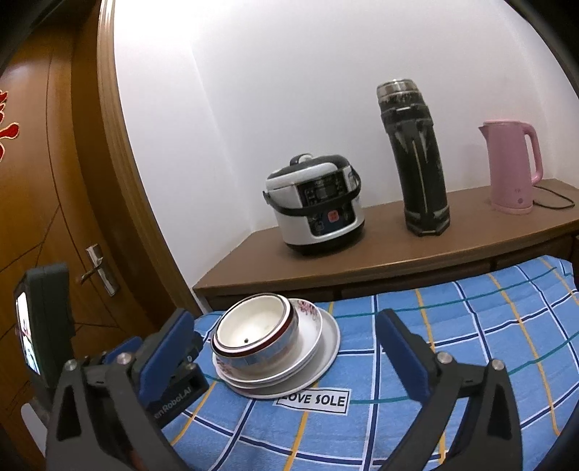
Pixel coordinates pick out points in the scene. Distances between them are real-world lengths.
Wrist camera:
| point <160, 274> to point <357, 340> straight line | 445 mm |
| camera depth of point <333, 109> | 617 mm |
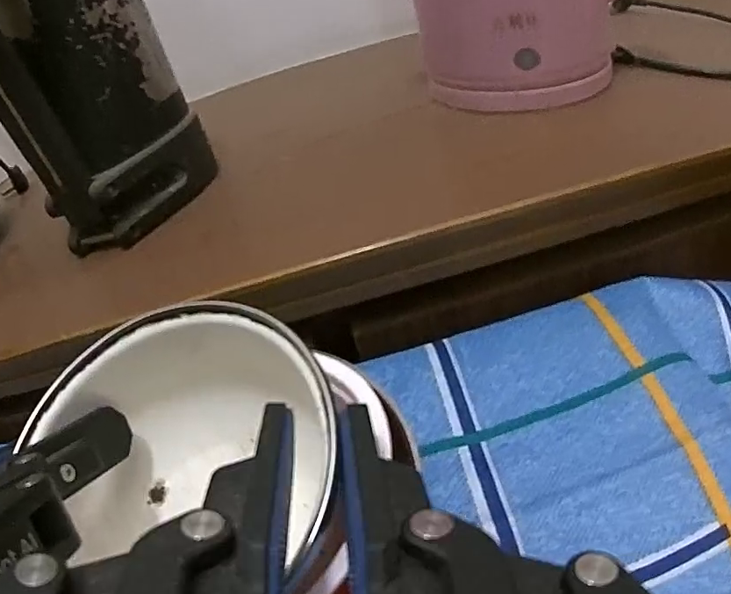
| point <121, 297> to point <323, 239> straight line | 114 mm |
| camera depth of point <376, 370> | 251 mm |
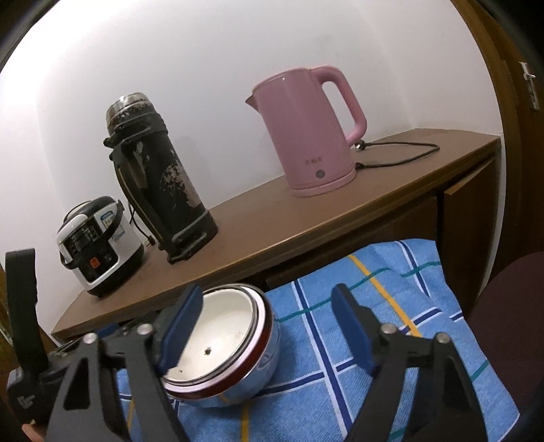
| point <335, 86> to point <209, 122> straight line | 421 mm |
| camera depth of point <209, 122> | 550 mm |
